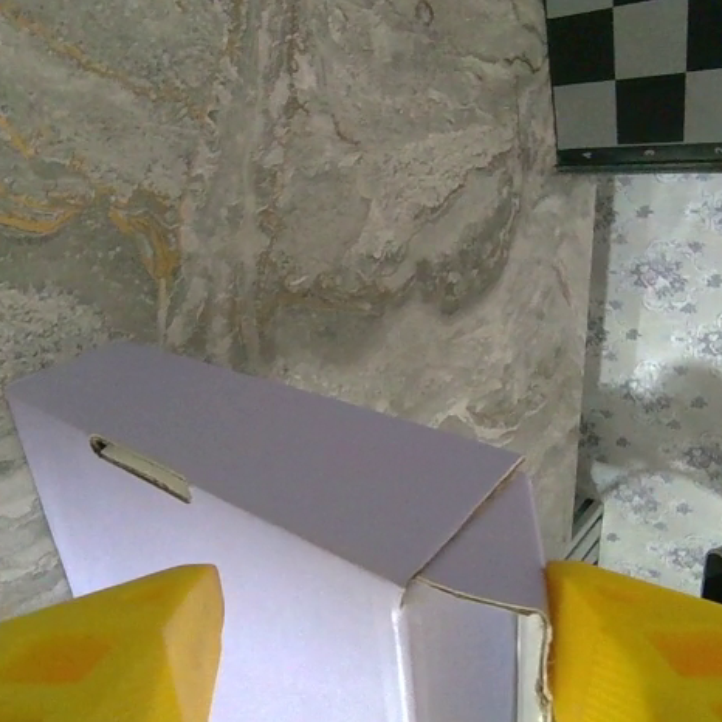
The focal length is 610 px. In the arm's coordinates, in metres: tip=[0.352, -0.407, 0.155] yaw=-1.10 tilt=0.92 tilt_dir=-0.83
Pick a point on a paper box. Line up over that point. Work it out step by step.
Paper box: at (299, 508)
Spot straight below the gripper: (372, 596)
Offset right in the picture ≈ 0.004 m
Offset up in the picture ≈ 0.007 m
Picture right, in the arm's axes = (cos(yaw), sin(yaw)) = (cos(-1.10), sin(-1.10)) = (0.454, -0.891)
Picture up, in the arm's axes = (-sin(yaw), cos(yaw)) = (0.891, 0.454)
Move = offset right · picture right + offset up · picture up = 0.004 · (0.454, -0.891) + 0.007 · (0.891, 0.454) = (0.008, 0.000) m
New position = tip + move = (0.352, -0.407) + (0.008, 0.000) = (0.360, -0.407) m
Length of the move = √(0.008² + 0.000²) = 0.008 m
Lined up already (within 0.02 m)? 0.008 < 0.02, so yes
